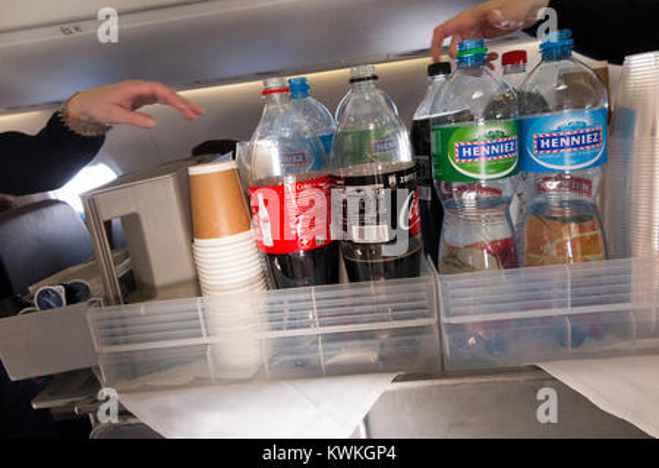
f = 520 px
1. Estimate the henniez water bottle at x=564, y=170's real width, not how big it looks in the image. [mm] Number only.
88
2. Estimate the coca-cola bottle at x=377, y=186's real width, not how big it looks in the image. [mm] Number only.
84
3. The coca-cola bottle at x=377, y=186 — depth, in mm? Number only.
520
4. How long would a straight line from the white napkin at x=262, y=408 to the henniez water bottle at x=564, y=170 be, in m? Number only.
0.380
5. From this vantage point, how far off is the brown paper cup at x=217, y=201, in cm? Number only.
54.1
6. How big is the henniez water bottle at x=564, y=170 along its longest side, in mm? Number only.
334
